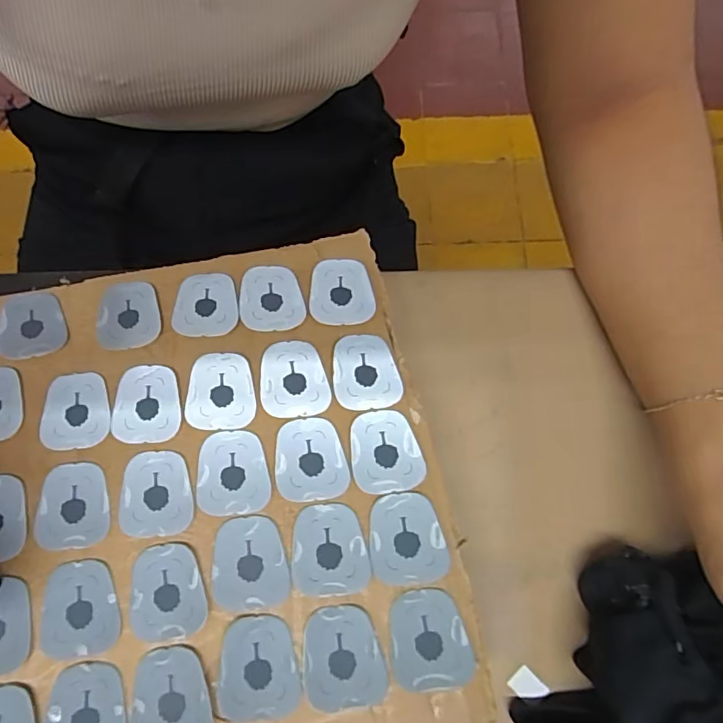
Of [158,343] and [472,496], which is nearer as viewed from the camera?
[158,343]

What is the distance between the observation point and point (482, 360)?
314mm

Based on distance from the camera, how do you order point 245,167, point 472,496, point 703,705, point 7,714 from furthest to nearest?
point 245,167 > point 472,496 > point 703,705 > point 7,714

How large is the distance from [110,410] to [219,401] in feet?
0.177

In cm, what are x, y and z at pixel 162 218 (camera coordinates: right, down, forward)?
(-15.4, -10.8, 37.2)

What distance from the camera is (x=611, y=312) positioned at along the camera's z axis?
0.305 m

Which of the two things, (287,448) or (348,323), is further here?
(348,323)

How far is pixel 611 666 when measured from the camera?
0.249 m

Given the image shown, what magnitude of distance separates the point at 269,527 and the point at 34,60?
0.242m

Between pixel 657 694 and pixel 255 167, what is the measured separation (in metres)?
0.408

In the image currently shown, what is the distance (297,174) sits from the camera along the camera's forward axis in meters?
0.430

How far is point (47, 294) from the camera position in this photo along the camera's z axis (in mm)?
257

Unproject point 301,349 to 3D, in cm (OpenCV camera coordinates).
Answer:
(-3.2, -0.5, 25.4)

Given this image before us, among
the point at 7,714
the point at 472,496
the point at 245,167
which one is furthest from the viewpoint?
the point at 245,167

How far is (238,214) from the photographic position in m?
0.410

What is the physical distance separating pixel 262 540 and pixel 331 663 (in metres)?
0.058

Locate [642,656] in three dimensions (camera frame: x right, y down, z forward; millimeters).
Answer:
(122, 132, 240)

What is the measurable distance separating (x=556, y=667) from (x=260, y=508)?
0.602 feet

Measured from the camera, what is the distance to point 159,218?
0.372 meters

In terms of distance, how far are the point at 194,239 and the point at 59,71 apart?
6.45 inches

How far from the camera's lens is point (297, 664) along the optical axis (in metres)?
0.206

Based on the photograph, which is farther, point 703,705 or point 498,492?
point 498,492

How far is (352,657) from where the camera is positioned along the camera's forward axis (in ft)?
0.685
